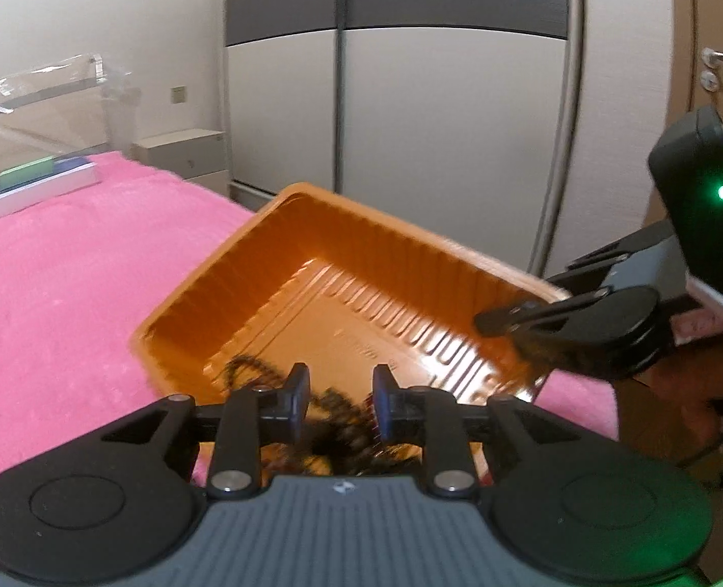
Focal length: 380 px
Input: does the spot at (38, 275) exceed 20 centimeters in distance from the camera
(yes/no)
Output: Yes
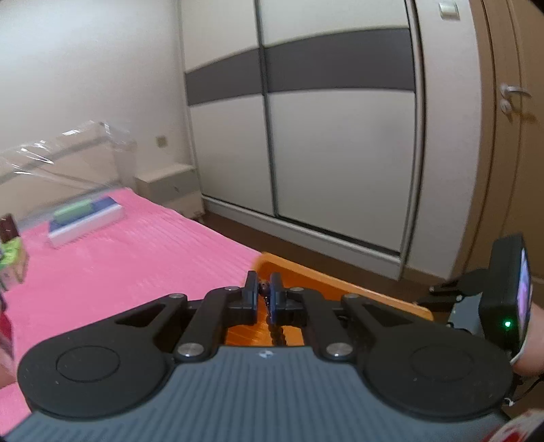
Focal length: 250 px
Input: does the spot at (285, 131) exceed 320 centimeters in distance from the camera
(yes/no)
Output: No
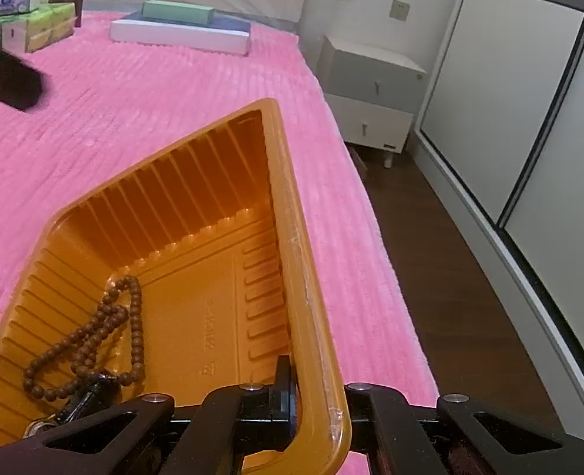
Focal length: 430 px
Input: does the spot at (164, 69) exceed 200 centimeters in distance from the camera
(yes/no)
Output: No
